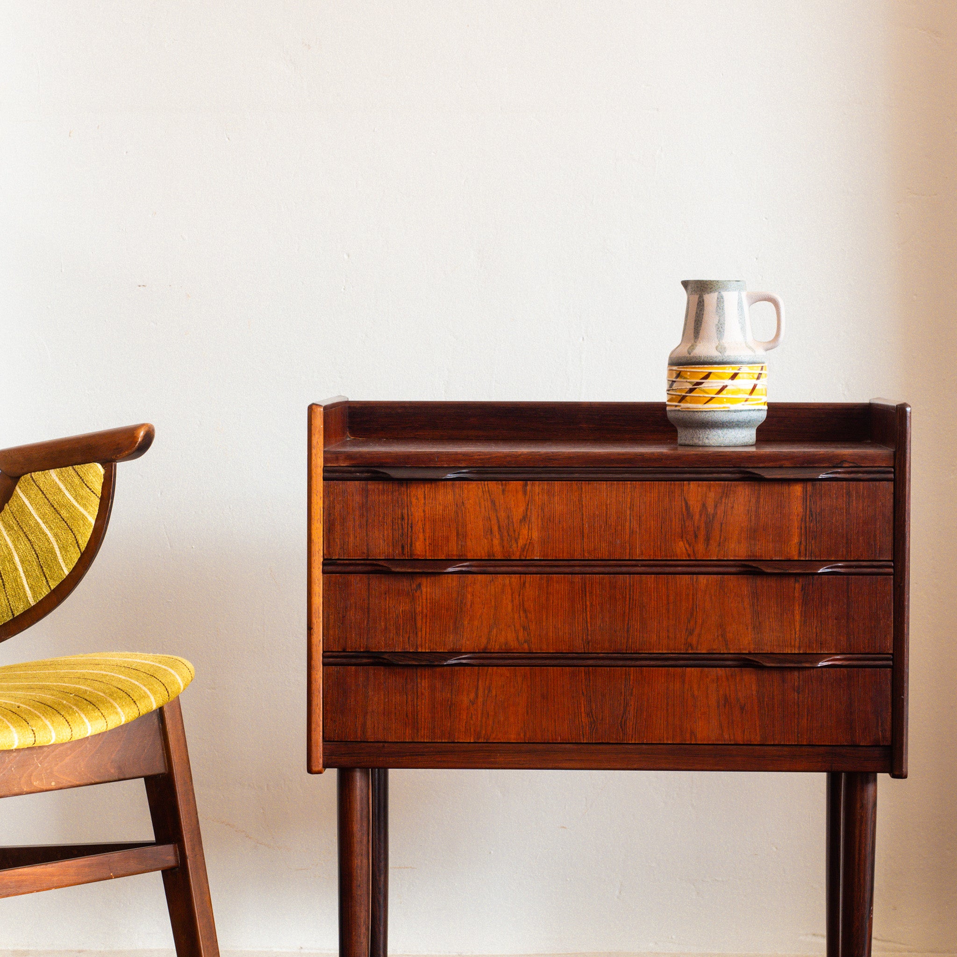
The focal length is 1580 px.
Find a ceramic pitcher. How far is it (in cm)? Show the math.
Position in the image: (720, 366)
Endpoints: (712, 444), (729, 280)
Size in the image = sqrt((729 - 712)**2 + (444 - 280)**2) = 165 px
Real size ~ 19.2 cm
Distance from the camera = focal length * real size / size in the image = 1580 * 19.2 / 165 = 183.9 cm
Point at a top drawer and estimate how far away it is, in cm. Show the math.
Position in the image: (607, 519)
Endpoints: (324, 515), (890, 519)
Size in the image = sqrt((890 - 324)**2 + (519 - 515)**2) = 566 px
Real size ~ 62.5 cm
Distance from the camera = focal length * real size / size in the image = 1580 * 62.5 / 566 = 174.5 cm
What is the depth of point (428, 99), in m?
2.280
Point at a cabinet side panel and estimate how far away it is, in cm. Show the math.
Position in the image: (900, 589)
Endpoints: (900, 776), (903, 403)
Size in the image = sqrt((903 - 900)**2 + (776 - 403)**2) = 373 px
Real size ~ 40.8 cm
Distance from the camera = focal length * real size / size in the image = 1580 * 40.8 / 373 = 172.8 cm
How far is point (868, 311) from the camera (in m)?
2.269
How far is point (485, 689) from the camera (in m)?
1.756
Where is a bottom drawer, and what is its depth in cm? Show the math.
Position in the image: (610, 703)
Endpoints: (326, 703), (889, 707)
Size in the image = sqrt((889 - 326)**2 + (707 - 703)**2) = 563 px
Real size ~ 62.3 cm
Distance from the camera = focal length * real size / size in the image = 1580 * 62.3 / 563 = 174.8 cm
